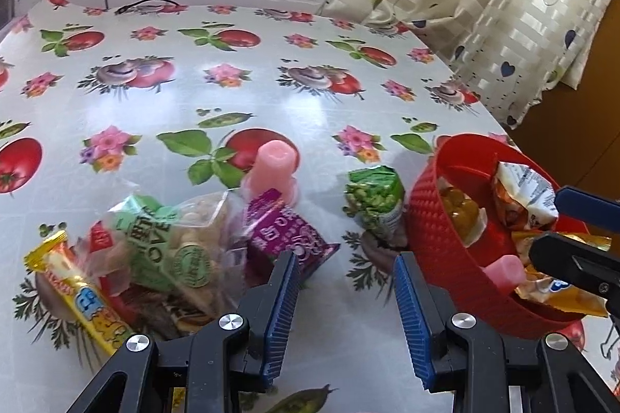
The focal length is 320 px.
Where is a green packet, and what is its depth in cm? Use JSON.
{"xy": [375, 189], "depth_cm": 22.5}
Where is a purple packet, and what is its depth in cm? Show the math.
Pixel: (275, 229)
Edges: (254, 271), (301, 217)
Apparent size = sqrt((301 - 254)^2 + (271 - 217)^2) = 72 px
True size ≈ 4.4 cm
Distance from the camera = focal length * true size / apparent size = 320 * 4.4 / 72 = 19.6 cm
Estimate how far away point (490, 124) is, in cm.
46.5
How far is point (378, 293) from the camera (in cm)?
21.9
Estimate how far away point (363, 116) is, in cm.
37.1
